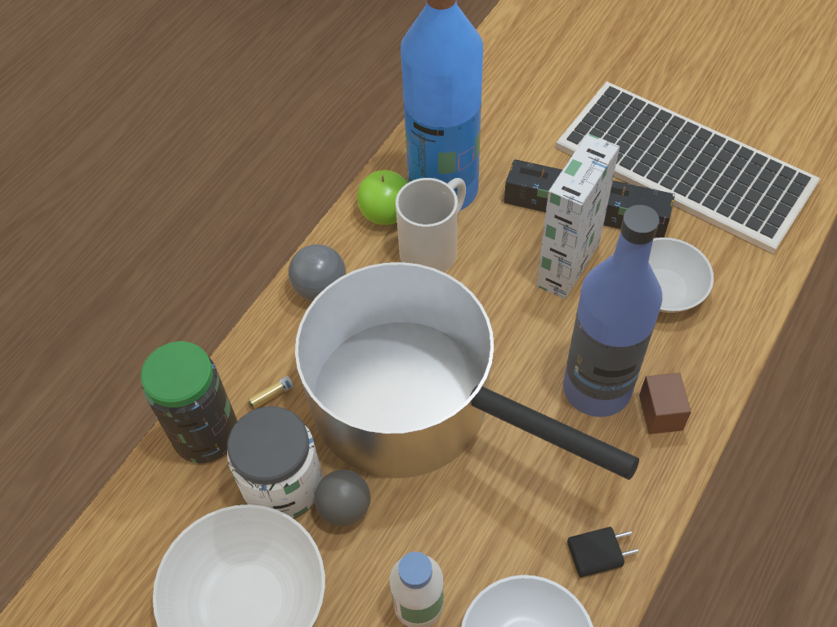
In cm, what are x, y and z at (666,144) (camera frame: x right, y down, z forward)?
(31.4, -21.5, 126.7)

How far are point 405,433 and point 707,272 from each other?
0.425 meters

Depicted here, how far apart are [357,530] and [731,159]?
0.657m

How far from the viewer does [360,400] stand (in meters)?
1.099

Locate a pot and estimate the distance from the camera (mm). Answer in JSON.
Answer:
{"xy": [413, 375], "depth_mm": 1114}

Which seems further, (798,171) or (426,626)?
(798,171)

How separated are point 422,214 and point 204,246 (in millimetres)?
1181

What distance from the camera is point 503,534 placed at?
3.335ft

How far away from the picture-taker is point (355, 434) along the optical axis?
97.4 centimetres

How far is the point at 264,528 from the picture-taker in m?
1.000

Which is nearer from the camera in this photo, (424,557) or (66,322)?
(424,557)

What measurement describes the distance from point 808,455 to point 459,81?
126.7 centimetres

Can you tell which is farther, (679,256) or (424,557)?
(679,256)

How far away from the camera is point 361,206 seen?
120.1 centimetres

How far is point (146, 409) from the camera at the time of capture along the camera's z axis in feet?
6.731

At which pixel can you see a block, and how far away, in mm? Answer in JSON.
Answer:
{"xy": [664, 403], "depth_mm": 1040}

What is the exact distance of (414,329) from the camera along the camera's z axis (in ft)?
3.758

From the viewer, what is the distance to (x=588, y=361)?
0.999m

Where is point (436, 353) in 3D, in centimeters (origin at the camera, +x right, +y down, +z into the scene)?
(2.1, 4.5, 112.8)
